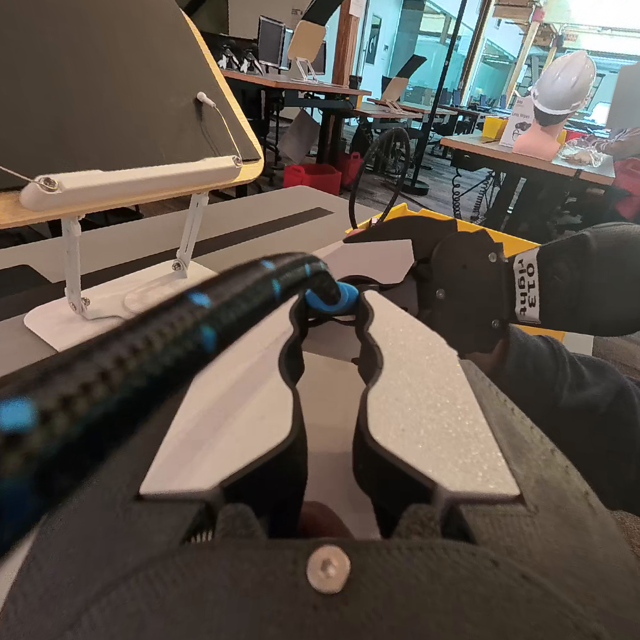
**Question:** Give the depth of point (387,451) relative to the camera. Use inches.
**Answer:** 2.7 inches

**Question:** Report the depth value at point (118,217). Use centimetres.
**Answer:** 210.8 centimetres

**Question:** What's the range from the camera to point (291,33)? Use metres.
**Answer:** 3.248 metres

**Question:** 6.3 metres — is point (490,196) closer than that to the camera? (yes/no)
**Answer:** yes

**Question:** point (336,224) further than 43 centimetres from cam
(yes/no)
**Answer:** yes

